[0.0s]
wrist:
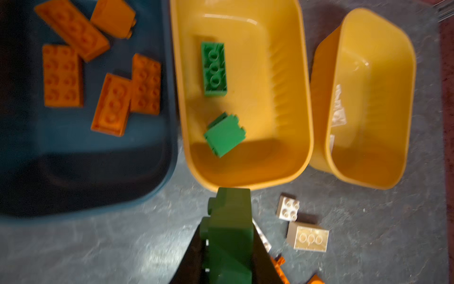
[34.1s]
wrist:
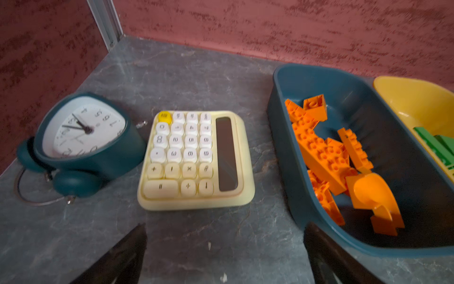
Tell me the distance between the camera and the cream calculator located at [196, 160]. Maybe 19 cm.
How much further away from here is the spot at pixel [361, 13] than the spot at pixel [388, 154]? Depth difference is 12 cm.
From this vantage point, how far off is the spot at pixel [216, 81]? Approximately 31 cm.
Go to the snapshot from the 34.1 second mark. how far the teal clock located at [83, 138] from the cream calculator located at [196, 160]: Somewhere around 11 cm.
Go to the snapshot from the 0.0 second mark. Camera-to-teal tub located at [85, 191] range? 18 cm from the camera.
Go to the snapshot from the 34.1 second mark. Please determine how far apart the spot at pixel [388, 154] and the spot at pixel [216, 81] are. It comes to 29 cm.
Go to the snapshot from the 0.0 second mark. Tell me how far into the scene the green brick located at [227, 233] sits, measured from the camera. Maybe 7 cm.
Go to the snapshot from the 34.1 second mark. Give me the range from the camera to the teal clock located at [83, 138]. Around 16 cm.
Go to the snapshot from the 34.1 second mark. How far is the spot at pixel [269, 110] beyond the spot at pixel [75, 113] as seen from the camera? 8 cm farther.
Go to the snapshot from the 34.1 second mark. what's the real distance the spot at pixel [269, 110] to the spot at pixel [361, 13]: The distance is about 31 cm.
